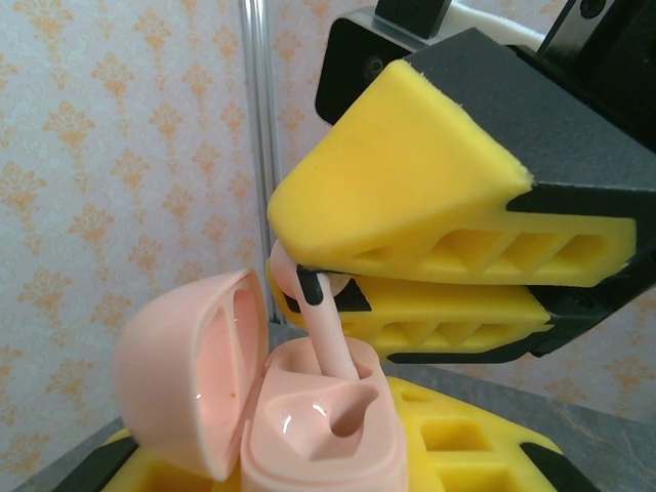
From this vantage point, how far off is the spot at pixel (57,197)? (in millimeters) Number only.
480

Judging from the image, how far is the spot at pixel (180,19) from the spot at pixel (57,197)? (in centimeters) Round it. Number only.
32

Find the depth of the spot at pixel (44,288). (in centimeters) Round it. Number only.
48

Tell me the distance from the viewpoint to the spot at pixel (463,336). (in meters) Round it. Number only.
0.10

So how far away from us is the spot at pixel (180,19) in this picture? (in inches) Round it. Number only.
23

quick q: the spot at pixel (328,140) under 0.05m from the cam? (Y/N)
N

